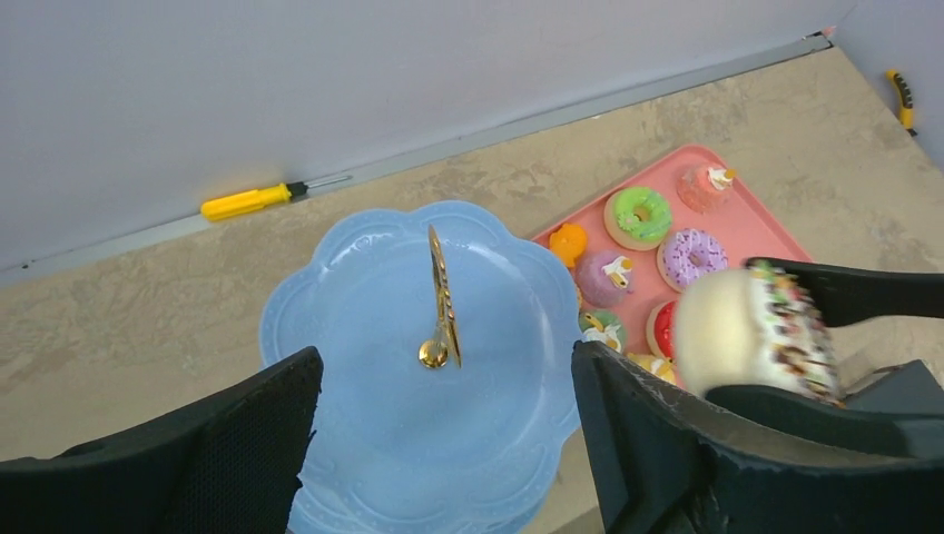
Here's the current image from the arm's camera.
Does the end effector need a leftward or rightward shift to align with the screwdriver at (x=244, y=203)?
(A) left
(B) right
A
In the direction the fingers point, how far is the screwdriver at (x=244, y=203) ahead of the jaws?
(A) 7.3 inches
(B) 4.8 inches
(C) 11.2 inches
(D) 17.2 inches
C
